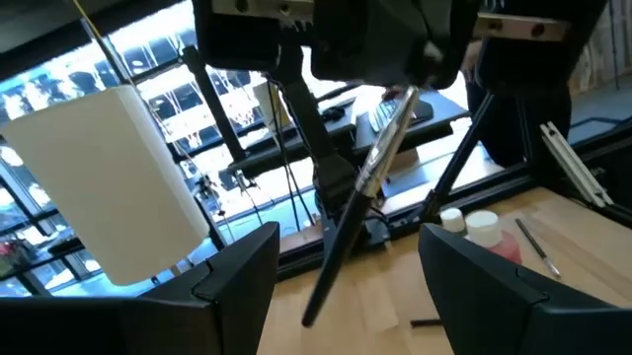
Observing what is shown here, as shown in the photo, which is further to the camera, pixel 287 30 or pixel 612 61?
pixel 612 61

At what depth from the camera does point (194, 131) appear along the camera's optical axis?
300.2cm

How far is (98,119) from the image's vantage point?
0.390 m

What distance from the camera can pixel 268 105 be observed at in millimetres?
1291

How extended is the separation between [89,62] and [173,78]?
2.277ft

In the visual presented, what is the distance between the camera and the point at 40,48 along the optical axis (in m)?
2.597

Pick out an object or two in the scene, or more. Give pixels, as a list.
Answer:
- thin paintbrush [345, 222]

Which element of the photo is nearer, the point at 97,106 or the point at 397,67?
the point at 397,67

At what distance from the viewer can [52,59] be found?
2674 millimetres

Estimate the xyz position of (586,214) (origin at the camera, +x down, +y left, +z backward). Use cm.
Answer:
(5.1, -39.9, -47.2)

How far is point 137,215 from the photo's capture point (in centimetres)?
42.7

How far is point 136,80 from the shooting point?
2.802 m

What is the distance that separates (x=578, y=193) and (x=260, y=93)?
43.35 inches

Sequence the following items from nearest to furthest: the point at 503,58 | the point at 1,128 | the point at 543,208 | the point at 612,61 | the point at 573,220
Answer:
1. the point at 503,58
2. the point at 1,128
3. the point at 573,220
4. the point at 543,208
5. the point at 612,61

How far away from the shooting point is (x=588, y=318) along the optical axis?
4.7cm

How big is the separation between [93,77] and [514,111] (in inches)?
130.20

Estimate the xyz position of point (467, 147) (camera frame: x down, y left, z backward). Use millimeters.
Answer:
(-57, -256, -548)

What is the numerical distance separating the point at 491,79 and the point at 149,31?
3.168 m
